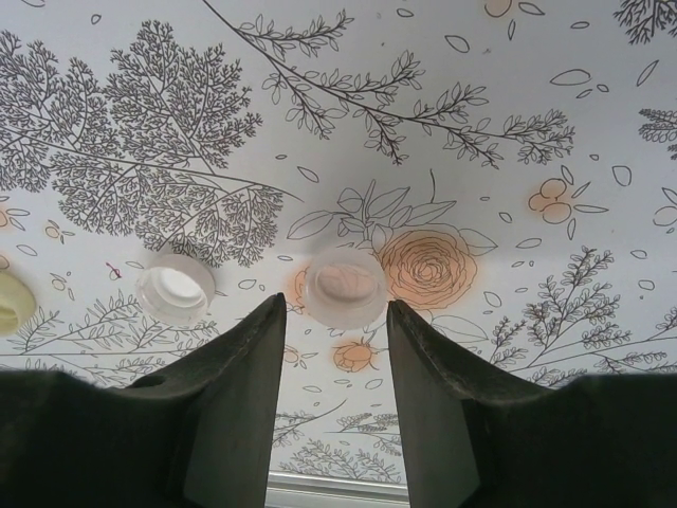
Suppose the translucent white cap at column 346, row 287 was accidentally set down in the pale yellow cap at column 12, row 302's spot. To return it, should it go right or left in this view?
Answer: Right
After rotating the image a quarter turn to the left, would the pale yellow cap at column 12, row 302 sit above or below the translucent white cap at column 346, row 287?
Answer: Below
